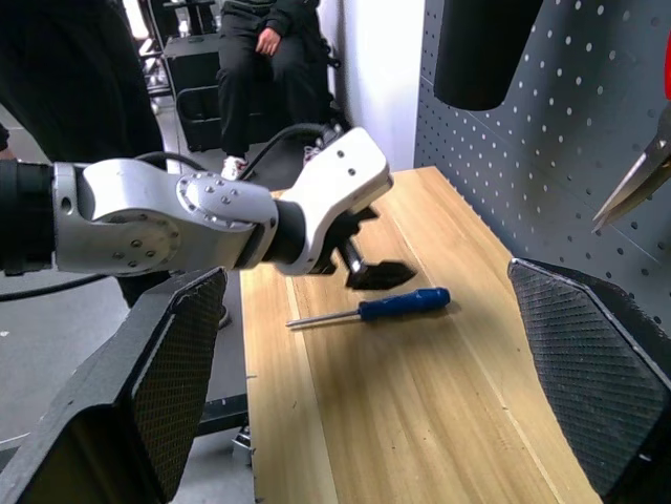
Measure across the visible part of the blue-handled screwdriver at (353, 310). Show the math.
Actual size ≈ 15.5 cm
Endpoints: (287, 322), (449, 295)
Size in pixels = sqrt((449 - 287)^2 + (322 - 295)^2) = 164 px
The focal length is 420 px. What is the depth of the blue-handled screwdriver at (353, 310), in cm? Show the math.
Distance from the camera = focal length * actual size / size in pixels = 420 * 15.5 / 164 = 39.7 cm
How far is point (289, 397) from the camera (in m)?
0.34
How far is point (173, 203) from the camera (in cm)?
23.5
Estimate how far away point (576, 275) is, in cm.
8.1
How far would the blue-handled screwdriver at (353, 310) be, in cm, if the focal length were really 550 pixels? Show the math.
Distance from the camera = focal length * actual size / size in pixels = 550 * 15.5 / 164 = 52.0 cm
